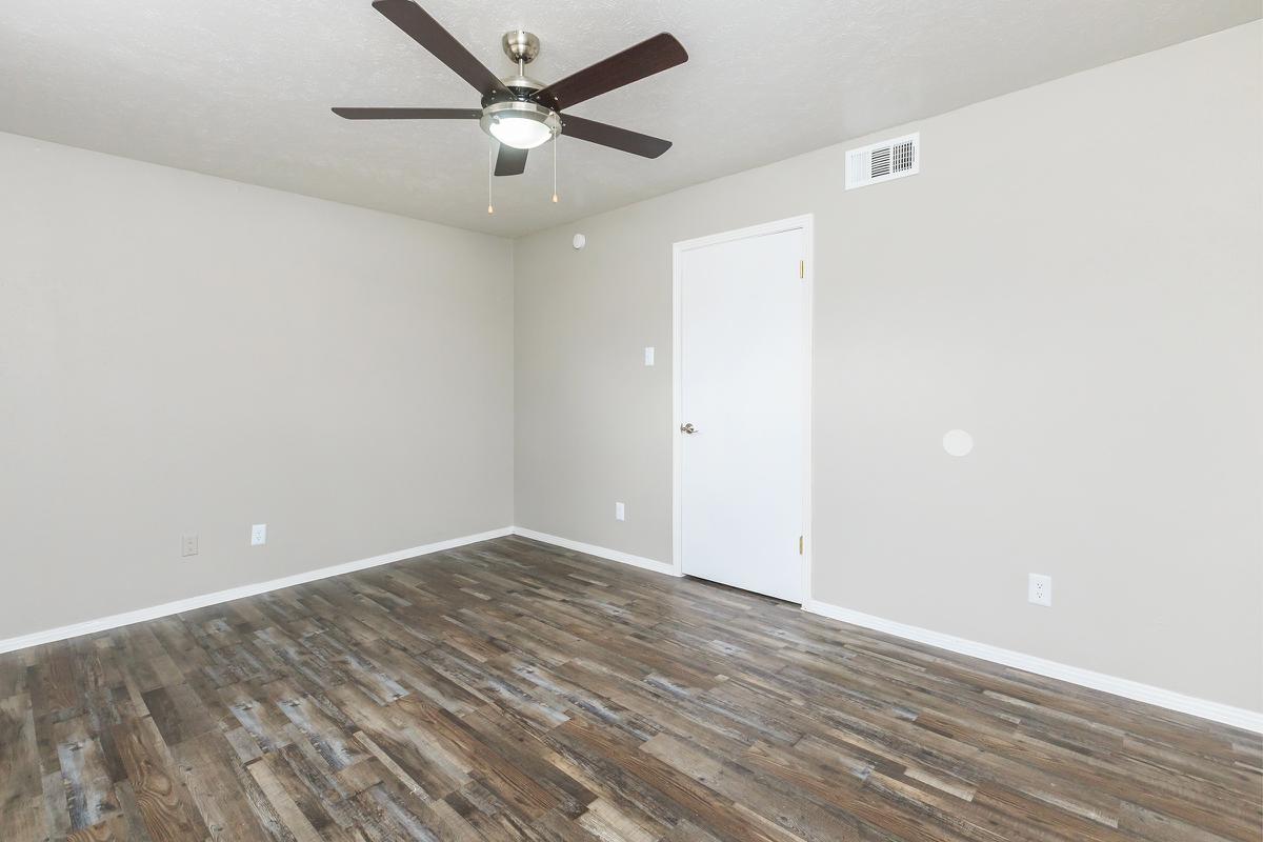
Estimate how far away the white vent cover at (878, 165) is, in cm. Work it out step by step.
Edge pixels: (844, 172), (920, 153)
Real size ≈ 38.2 cm
Apparent size = √((920 − 844)² + (172 − 153)²) = 78 px
Focal length ≈ 610 px
Distance = focal length × real size / apparent size = 610 × 38.2 / 78 = 298.7 cm
